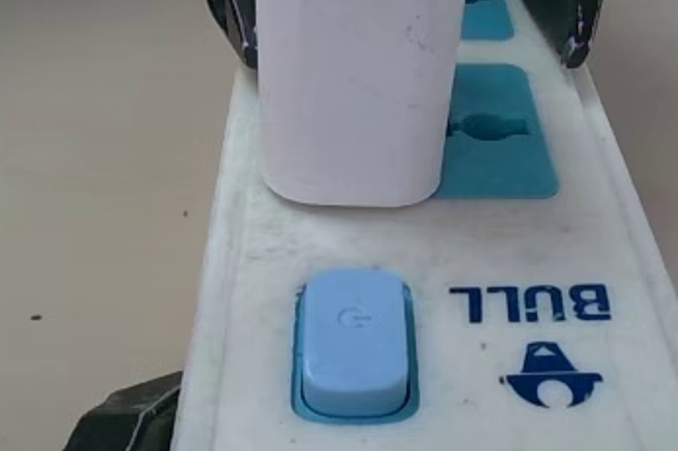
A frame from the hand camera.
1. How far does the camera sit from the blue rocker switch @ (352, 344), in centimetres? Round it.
8
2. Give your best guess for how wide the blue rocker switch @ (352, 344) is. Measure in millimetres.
12
